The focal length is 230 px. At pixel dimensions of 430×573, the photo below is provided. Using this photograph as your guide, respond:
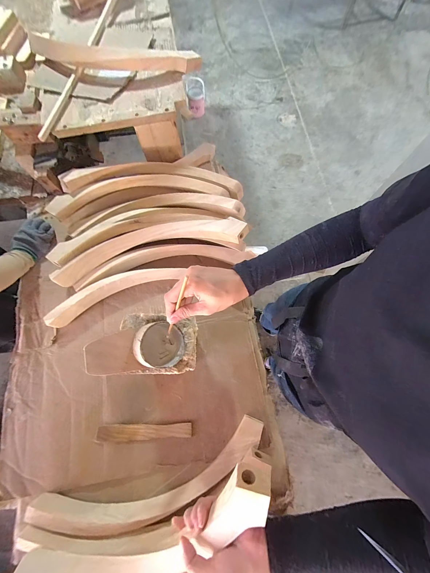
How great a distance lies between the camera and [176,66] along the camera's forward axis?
62.2cm

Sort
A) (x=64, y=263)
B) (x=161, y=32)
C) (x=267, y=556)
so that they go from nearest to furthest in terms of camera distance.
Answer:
1. (x=267, y=556)
2. (x=64, y=263)
3. (x=161, y=32)

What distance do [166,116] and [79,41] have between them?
1.424ft

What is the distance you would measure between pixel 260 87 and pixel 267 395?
7.414 feet

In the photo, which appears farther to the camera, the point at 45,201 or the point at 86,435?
the point at 45,201

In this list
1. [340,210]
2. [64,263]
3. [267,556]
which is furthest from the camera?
[340,210]

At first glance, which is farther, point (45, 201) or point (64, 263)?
point (45, 201)

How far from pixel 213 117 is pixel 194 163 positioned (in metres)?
1.38

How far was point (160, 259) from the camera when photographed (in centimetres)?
64.3

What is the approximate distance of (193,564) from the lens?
312 millimetres

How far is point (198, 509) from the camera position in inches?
13.53

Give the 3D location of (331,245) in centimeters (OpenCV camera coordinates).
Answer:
(17.6, -6.1, 35.1)

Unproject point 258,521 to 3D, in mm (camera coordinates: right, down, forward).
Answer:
(55, 297, 294)

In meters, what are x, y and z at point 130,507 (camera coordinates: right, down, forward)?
(-0.175, 0.454, 0.478)

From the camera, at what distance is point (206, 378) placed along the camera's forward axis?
0.58 metres

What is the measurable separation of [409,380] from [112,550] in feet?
1.89

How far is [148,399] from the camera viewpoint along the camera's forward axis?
55.9cm

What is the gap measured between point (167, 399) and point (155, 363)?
0.18m

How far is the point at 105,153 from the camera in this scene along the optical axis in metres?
1.63

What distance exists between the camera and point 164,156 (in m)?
0.72

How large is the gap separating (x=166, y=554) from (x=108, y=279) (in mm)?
535

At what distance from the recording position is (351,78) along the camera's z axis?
1.95 meters

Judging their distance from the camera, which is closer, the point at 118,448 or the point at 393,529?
the point at 393,529
